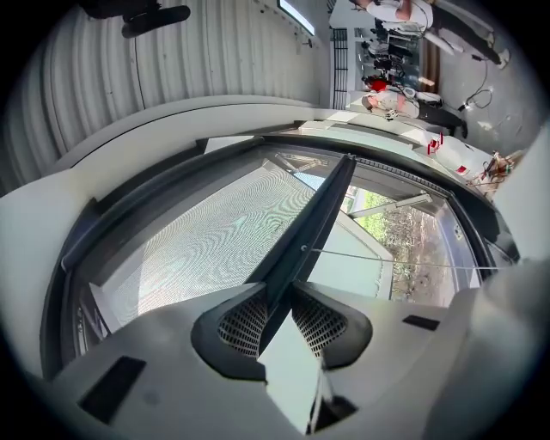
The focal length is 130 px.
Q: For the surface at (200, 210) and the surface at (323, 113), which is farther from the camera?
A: The surface at (323, 113)
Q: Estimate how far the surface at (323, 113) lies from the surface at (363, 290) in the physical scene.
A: 327.3 cm
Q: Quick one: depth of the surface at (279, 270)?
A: 12.2 cm
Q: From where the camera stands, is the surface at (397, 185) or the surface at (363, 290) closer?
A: The surface at (397, 185)
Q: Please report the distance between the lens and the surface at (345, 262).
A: 44.3 cm
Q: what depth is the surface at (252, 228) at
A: 41.5 cm
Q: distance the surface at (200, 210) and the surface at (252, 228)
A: 18.4 cm
